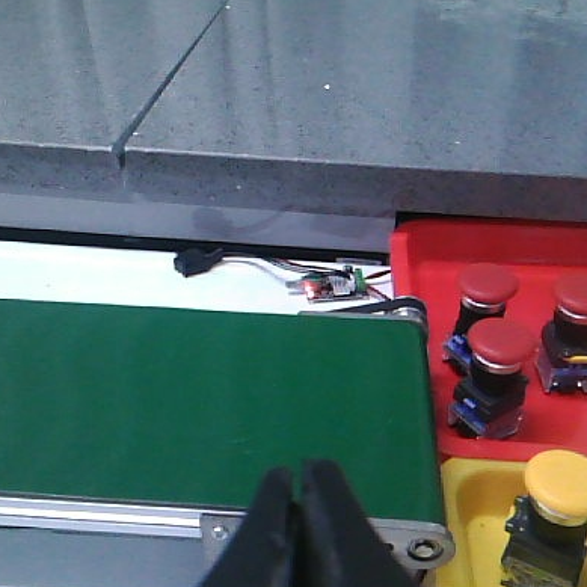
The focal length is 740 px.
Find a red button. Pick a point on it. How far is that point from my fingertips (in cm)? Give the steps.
Where the fingertips would meet: pixel (311, 524), depth ≈ 11.7 cm
Red button: pixel (489, 284), depth ≈ 46.3 cm
Forward = object depth − fingertip depth = 46.3 − 11.7 = 34.6 cm
Right of the fingertips ≈ 12.0 cm
Down from the fingertips ≈ -5.5 cm
Straight-line distance = √(forward² + right² + down²) = √(34.6² + 12.0² + (-5.5)²) = 37.0 cm
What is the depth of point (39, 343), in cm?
42.7
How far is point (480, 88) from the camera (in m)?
0.700
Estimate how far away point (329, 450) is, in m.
0.365
